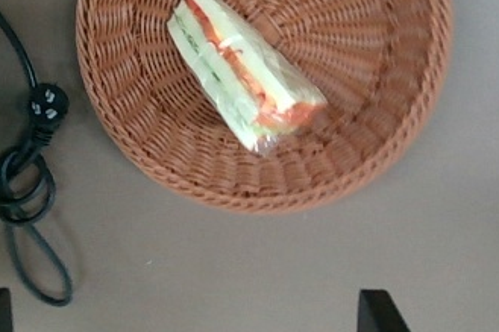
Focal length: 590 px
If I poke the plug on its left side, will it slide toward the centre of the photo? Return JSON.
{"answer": "yes"}
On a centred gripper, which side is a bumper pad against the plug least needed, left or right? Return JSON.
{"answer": "right"}
